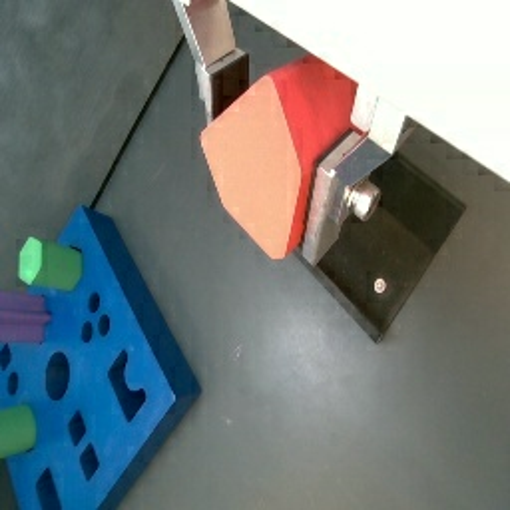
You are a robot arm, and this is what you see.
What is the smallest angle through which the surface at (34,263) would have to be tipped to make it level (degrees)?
About 1°
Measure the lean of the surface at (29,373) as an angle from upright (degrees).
About 89°
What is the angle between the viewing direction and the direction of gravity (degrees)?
About 24°
